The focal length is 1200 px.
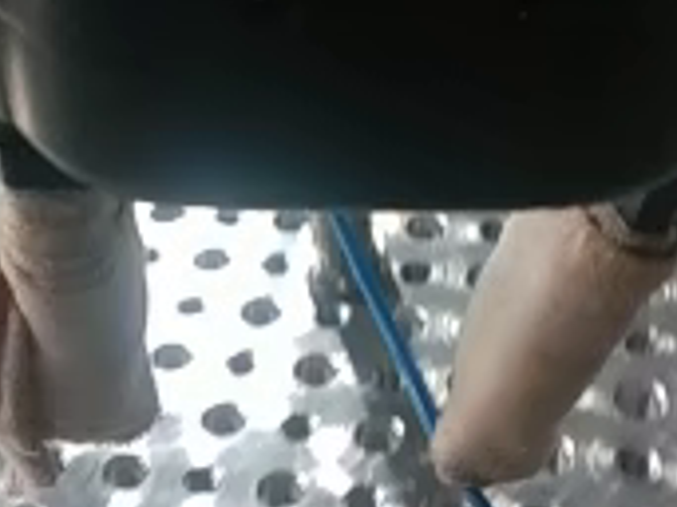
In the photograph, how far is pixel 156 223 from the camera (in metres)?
0.259

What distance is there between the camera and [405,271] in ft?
0.798

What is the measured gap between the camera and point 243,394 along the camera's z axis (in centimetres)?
22.0

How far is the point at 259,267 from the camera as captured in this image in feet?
0.809

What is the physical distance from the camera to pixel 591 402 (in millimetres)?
212

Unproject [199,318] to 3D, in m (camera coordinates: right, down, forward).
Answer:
(-0.027, 0.013, 0.236)

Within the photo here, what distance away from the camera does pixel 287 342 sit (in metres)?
0.229

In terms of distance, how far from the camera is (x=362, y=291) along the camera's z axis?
234mm

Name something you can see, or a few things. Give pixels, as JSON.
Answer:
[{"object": "blue cable", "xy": [421, 409]}]

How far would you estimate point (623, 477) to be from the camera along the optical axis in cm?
19.9

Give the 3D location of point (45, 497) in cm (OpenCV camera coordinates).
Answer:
(-5.1, 4.2, 20.4)

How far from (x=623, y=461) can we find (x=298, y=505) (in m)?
0.054
